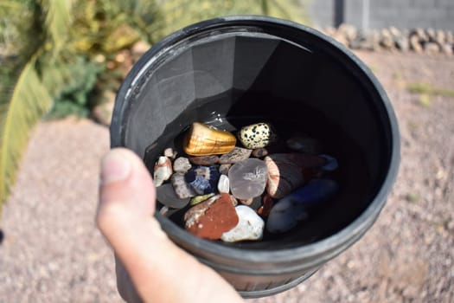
1 centimeter: is the red polished stone at (212, 218) wider than that? (Y/N)
=> Y
4 centimeters: is the polished stone at (247, 178) wider than that? (Y/N)
=> N
Along whichever side is longest, how long is the speckled black and white stone at (257, 135)? Report lengths in cm. Tell me briefly.
=> close to 1.9 centimeters
What's the overall length of the small pebble at (299, 204)? Report lengths in cm. Tell me briefly.
=> close to 3.9 centimeters
how far away is the polished stone at (247, 178) from the camera in this shot
Report lengths in cm. Tell me briefly.
=> About 34.0 centimeters.
